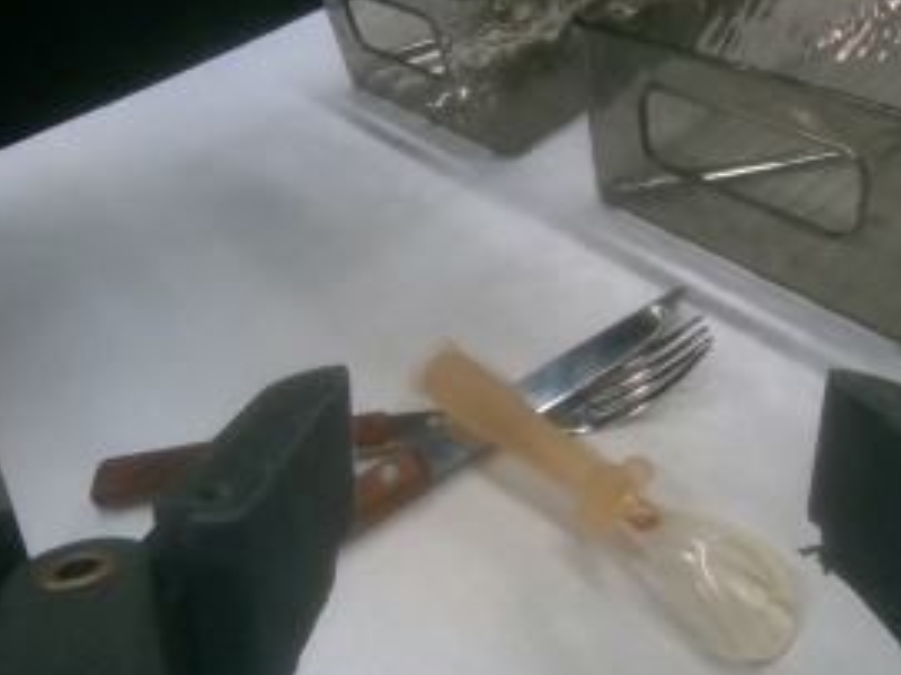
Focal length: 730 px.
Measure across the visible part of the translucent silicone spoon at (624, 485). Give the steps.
Physical size ~ 2.5 cm
Edges: (587, 528), (647, 461)
Apparent size = sqrt((647 - 587)**2 + (528 - 461)**2) = 90 px
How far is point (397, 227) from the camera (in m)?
0.32
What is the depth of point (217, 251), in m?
0.33
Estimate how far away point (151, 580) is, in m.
0.06
